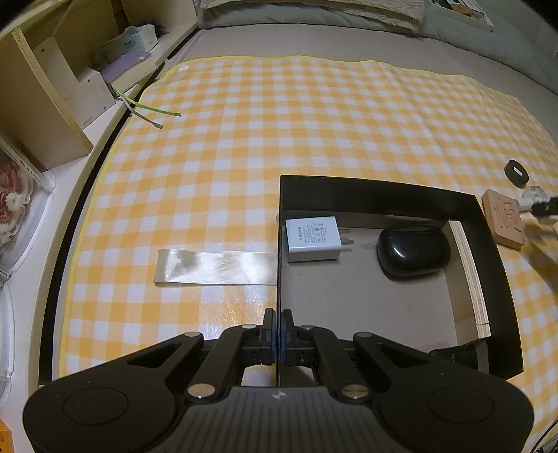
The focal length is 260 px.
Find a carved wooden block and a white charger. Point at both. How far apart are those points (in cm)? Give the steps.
Carved wooden block: at (492, 203), depth ≈ 25.7 cm
White charger: at (313, 238), depth ≈ 22.7 cm
Offset in the image plane ≈ 26.4 cm
Depth offset = 25.7 - 22.7 = 3.0 cm
Total distance = sqrt(offset in the image plane^2 + depth offset^2) = sqrt(26.4^2 + 3.0^2) = 26.6 cm
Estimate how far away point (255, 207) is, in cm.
27.1
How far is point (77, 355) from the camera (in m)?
0.20
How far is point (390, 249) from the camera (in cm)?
22.4
